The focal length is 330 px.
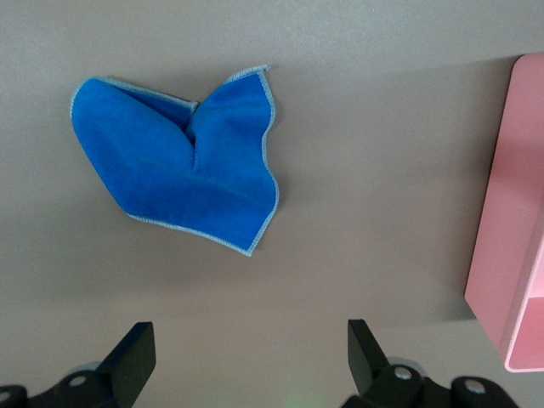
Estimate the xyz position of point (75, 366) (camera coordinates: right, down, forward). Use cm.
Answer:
(-30.1, 24.4, 49.3)

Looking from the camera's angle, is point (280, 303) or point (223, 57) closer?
point (223, 57)

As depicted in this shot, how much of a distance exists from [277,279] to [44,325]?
13.22 inches

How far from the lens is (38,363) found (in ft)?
1.604

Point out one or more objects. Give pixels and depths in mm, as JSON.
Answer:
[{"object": "cloth", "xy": [184, 161], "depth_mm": 290}]

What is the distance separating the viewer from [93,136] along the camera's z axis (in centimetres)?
32.2

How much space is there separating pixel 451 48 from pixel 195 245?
1.125 ft

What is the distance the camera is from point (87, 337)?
1.530 feet

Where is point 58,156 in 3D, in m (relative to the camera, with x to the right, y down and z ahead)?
(-0.234, -0.053, 0.355)

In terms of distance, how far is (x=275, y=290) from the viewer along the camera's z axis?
1.414ft

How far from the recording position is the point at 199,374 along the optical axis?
500mm

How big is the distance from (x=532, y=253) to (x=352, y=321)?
0.253 meters

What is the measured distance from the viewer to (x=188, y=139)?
0.983 ft

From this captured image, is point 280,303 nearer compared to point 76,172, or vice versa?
point 76,172

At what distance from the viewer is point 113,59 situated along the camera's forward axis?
1.028ft

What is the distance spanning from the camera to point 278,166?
360mm

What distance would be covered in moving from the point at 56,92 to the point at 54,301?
10.97 inches

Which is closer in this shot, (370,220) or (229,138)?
(229,138)
